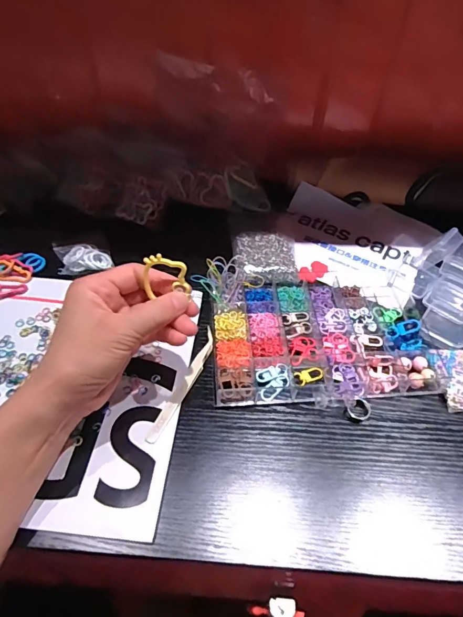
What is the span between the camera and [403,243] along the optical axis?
49.5 cm

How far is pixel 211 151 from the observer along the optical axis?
527 mm

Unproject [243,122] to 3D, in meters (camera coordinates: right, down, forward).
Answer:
(0.016, -0.241, 0.527)

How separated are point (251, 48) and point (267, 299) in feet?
0.992

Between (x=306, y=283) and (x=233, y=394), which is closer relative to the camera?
(x=233, y=394)

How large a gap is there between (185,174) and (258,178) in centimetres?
9.5

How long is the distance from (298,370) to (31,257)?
0.329 meters

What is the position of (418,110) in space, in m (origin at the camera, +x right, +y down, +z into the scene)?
(0.230, -0.244, 0.503)

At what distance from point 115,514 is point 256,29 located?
0.517 meters

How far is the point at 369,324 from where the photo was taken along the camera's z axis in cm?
42.0

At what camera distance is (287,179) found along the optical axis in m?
0.539

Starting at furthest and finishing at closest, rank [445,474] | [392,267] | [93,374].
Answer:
[392,267]
[445,474]
[93,374]

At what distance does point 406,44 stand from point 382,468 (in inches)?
17.59

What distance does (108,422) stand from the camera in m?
0.351

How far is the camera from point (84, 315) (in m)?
0.293

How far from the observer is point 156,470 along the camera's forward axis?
0.324m

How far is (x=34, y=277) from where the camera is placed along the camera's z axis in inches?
18.08

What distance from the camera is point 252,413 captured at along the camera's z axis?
0.361 metres

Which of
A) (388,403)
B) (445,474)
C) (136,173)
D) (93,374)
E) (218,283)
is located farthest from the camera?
(136,173)

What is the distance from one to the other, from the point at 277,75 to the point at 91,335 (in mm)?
408

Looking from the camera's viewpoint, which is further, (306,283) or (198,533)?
(306,283)

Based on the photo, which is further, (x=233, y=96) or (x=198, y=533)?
(x=233, y=96)

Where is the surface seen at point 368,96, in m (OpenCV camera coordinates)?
(0.168, -0.260, 0.500)
